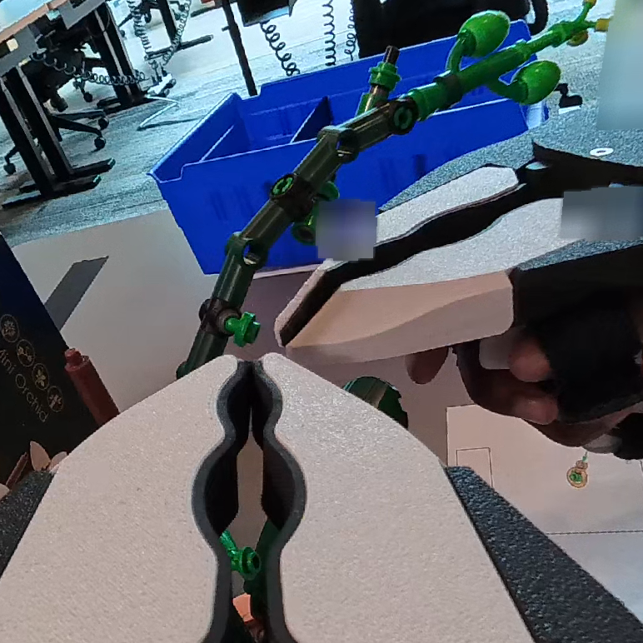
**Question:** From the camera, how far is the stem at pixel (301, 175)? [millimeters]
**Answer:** Approximately 156 mm.

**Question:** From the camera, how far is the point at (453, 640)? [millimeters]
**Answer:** 69 mm, roughly.

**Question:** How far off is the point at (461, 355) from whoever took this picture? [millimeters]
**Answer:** I'd say 200 mm.

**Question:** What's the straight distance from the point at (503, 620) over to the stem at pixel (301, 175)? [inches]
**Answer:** About 4.3 in, straight-line.

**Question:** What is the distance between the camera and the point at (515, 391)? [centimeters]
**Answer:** The camera is 20.2 cm from the point at (515, 391).

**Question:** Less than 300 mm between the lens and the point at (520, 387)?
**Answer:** yes

